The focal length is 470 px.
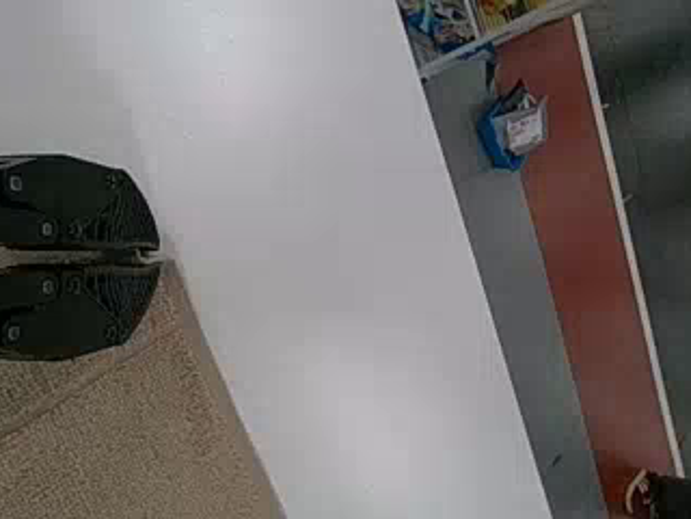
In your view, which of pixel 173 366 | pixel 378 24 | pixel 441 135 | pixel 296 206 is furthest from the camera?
pixel 441 135

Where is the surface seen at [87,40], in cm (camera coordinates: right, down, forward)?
(-10.7, -9.1, 18.5)

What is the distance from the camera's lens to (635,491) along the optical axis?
7.908 feet

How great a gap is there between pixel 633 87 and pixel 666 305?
1.300m

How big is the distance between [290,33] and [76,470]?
23.1cm

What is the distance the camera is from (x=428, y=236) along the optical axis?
1.019 feet

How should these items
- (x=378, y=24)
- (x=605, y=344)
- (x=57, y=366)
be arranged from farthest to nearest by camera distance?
(x=605, y=344) → (x=378, y=24) → (x=57, y=366)

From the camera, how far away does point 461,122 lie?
1708mm

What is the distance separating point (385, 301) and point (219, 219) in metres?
0.115

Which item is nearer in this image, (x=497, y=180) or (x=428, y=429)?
(x=428, y=429)

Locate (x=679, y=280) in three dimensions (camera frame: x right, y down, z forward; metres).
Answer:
(2.098, 0.130, 3.079)

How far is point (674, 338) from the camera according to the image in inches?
116.47

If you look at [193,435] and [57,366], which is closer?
[57,366]

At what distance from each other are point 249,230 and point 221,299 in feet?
0.121

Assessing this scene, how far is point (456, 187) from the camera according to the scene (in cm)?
167.7

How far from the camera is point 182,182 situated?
209 millimetres

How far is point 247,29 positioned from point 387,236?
13.9 cm

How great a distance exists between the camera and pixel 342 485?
0.843 feet

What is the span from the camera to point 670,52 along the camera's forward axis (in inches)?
128.27

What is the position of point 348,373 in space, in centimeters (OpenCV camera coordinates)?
(0.1, 6.4, 26.4)

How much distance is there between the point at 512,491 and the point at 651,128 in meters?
3.251

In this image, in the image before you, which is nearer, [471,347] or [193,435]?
[193,435]

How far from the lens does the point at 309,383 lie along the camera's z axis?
0.247 m
